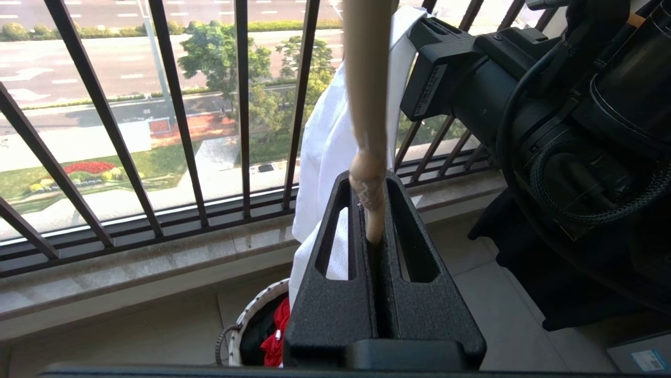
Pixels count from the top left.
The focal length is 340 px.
[INFO] the spot at pixel [295, 148]-to-spot at pixel [441, 162] depth gap: 15.8in.
[INFO] the spot at pixel [258, 240]-to-spot at pixel [489, 274] depth gap: 16.7in.
[INFO] the spot at pixel [73, 208] observed depth: 27.6in.
[INFO] point-to-point distance the spot at pixel [258, 240]–the spot at pixel [73, 208]: 16.1in.
[INFO] lens-to-spot at pixel [138, 254] distance: 32.4in.
[INFO] the spot at pixel [290, 186] camera range: 34.7in.
[INFO] 3D dist the spot at pixel [290, 186] to the spot at pixel [295, 148]: 5.1in.
